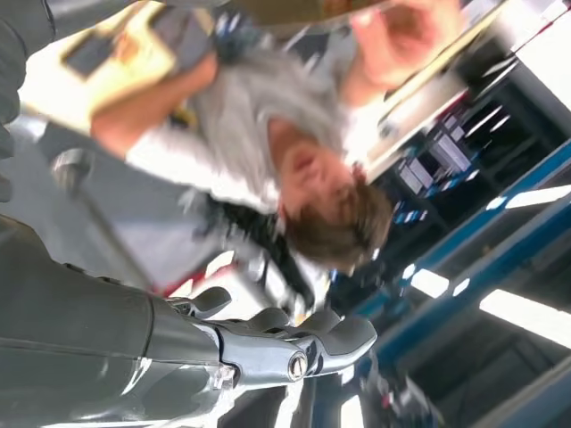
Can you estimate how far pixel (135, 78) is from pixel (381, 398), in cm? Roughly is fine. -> The real-world distance between pixel (381, 398) and pixel (135, 78) is approximately 208 centimetres.
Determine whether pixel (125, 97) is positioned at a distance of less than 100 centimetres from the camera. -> yes
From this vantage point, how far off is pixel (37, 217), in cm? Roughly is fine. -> Pixel (37, 217) lies at roughly 136 centimetres from the camera.
